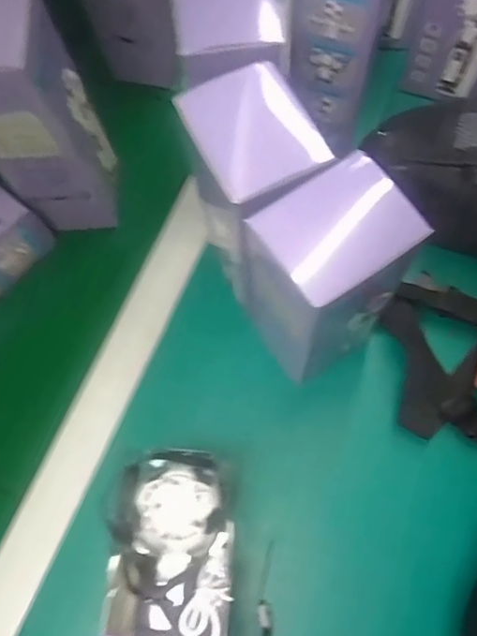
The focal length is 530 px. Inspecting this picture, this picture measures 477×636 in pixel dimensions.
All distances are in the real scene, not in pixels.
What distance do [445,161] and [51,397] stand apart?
0.482 m

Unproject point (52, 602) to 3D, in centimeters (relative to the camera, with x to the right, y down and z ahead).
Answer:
(-15.6, 24.6, 45.8)

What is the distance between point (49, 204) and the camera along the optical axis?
18.82 inches

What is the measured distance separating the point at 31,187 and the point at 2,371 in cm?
24.2

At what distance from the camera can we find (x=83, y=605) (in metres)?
0.464

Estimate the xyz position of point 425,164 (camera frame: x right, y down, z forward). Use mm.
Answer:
(156, -125, 427)

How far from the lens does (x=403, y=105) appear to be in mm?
550

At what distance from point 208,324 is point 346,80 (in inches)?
9.07

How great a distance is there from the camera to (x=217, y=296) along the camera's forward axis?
0.475m

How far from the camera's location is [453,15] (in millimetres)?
454

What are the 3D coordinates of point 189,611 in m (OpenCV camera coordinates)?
(-0.030, 0.191, 0.337)

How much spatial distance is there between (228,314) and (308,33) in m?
0.229

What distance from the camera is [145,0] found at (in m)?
0.482

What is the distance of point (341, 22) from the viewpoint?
1.242ft

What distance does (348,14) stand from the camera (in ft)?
1.221

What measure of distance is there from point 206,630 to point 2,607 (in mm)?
253

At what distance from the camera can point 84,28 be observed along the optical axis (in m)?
0.519
